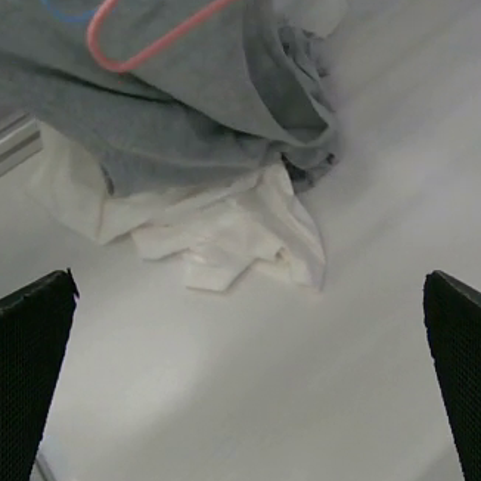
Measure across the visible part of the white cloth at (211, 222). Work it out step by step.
Real size ≈ 28.2 cm
Opposite edges: (28, 192), (321, 240)
Apparent size = sqrt((321 - 28)^2 + (240 - 192)^2) = 297 px
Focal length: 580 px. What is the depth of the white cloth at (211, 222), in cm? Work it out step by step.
Distance from the camera = focal length * real size / apparent size = 580 * 28.2 / 297 = 55.1 cm
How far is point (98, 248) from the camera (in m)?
0.590
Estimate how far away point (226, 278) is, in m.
0.527
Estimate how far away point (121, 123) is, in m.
0.425
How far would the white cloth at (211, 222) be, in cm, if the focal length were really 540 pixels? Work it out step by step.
Distance from the camera = focal length * real size / apparent size = 540 * 28.2 / 297 = 51.3 cm
